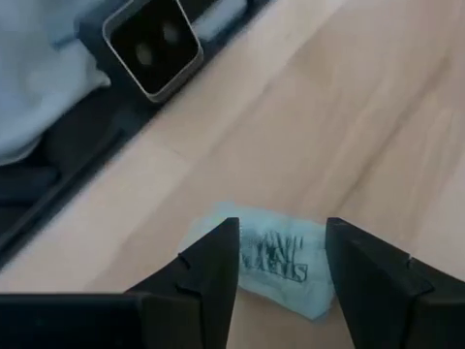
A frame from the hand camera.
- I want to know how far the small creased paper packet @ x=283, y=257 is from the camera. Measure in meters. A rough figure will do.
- 0.12 m.
